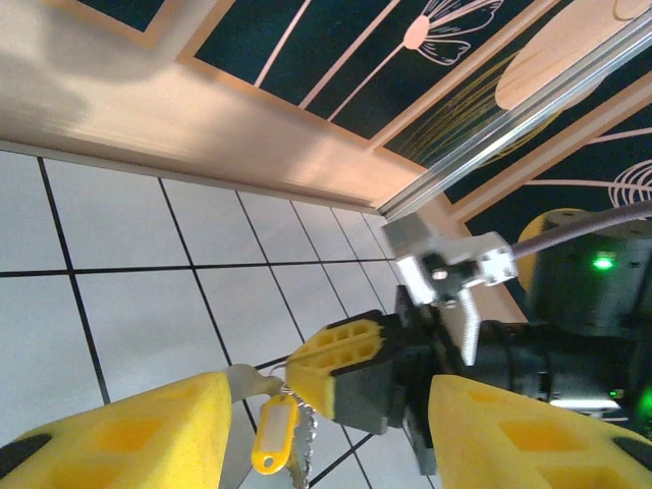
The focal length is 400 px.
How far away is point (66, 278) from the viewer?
26.4 centimetres

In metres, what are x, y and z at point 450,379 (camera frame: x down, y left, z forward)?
(0.028, -0.027, 0.085)

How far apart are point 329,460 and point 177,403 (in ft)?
1.031

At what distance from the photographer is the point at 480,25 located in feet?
1.498

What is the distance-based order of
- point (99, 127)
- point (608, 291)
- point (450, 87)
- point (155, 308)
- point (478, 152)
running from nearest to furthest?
1. point (608, 291)
2. point (155, 308)
3. point (99, 127)
4. point (450, 87)
5. point (478, 152)

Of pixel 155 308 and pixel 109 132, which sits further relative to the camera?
pixel 109 132

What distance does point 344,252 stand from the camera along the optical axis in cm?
58.4

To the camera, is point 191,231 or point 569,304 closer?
point 569,304

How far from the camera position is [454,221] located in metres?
0.800

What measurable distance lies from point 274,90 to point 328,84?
0.063m

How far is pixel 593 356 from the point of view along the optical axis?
23.2 cm

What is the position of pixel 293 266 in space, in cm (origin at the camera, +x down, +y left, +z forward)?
(2.3, 3.5, 46.8)

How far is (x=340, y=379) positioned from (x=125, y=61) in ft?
0.890

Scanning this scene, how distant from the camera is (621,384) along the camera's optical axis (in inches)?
9.09

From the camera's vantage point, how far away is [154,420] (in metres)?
0.071

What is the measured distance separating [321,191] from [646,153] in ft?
1.705

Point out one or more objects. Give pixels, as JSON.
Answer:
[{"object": "yellow tag", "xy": [272, 440]}, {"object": "key", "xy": [302, 456]}]

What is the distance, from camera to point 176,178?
399 millimetres
